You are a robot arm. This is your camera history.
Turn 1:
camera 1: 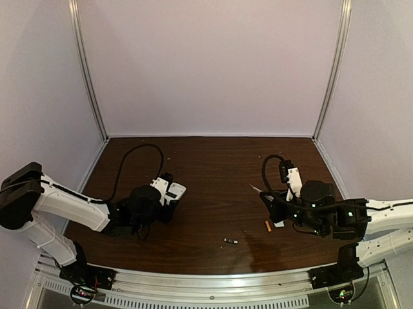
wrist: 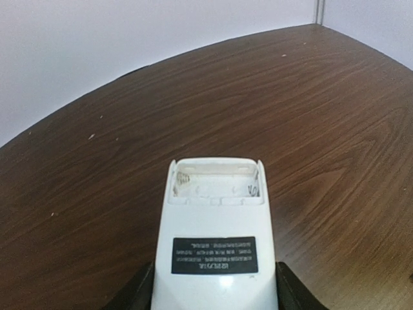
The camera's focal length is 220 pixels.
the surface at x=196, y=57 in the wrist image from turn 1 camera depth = 0.452 m
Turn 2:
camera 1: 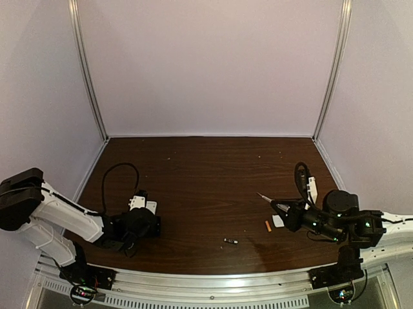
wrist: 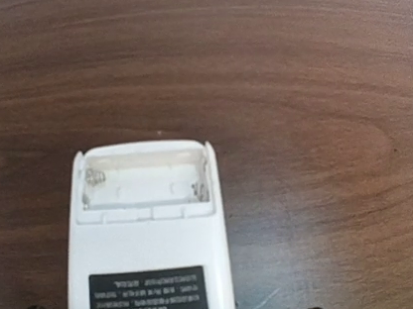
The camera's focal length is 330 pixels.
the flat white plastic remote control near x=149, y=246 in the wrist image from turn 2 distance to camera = 0.105 m
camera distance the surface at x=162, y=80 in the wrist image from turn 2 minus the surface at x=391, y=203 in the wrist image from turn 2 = 0.026 m
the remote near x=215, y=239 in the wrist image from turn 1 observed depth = 0.092 m
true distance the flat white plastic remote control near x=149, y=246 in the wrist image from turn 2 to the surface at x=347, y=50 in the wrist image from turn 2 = 0.160 m
